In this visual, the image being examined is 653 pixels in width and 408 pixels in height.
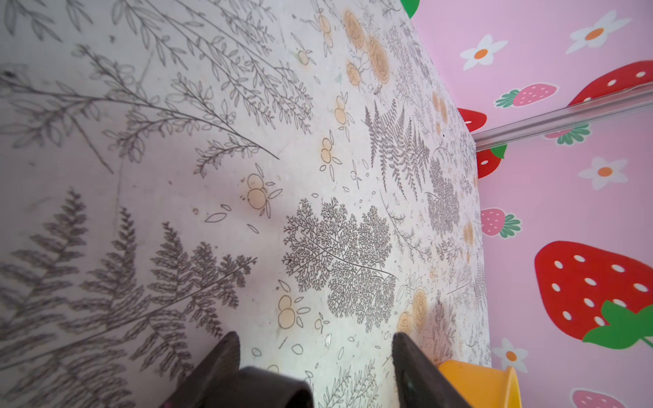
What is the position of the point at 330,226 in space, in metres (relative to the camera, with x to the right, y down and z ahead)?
(0.009, 0.008, 0.151)

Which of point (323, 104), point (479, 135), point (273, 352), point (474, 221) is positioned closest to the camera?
point (273, 352)

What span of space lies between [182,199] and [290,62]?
0.101 m

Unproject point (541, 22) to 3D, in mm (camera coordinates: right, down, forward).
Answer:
(326, -260, 333)

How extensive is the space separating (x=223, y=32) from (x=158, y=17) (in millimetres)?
27

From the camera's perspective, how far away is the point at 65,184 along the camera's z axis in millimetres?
68

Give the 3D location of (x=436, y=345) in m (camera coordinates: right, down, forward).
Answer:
(0.139, 0.144, 0.265)

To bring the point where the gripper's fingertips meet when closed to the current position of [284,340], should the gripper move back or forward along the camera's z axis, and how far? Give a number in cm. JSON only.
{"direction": "forward", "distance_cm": 2.4}

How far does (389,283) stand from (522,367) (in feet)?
1.775

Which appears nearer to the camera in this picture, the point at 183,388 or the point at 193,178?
the point at 183,388

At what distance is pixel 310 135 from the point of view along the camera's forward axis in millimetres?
145

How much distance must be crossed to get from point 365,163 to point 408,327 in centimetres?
15.3

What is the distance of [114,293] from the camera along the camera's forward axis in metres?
0.073

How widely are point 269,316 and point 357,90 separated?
0.172 m

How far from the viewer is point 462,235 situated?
39.6 cm

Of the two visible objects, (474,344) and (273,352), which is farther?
(474,344)

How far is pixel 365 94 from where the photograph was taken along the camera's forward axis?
19.9 centimetres

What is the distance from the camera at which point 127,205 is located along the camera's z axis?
0.078 m

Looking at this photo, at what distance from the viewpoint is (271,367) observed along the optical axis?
11.1 centimetres

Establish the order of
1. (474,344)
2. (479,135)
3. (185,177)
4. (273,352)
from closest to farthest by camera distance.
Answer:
(185,177) → (273,352) → (474,344) → (479,135)

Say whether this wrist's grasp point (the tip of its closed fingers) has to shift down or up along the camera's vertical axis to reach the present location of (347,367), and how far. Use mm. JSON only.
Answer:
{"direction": "down", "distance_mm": 44}

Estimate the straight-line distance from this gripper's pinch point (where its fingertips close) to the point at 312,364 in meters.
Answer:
0.047

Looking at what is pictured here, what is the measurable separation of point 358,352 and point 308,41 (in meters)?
0.201

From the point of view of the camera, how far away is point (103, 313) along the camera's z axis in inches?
2.80

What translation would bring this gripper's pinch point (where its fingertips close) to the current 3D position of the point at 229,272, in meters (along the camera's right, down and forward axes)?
(-0.038, -0.027, 0.006)

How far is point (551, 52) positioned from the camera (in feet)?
1.237

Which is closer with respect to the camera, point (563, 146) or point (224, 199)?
point (224, 199)
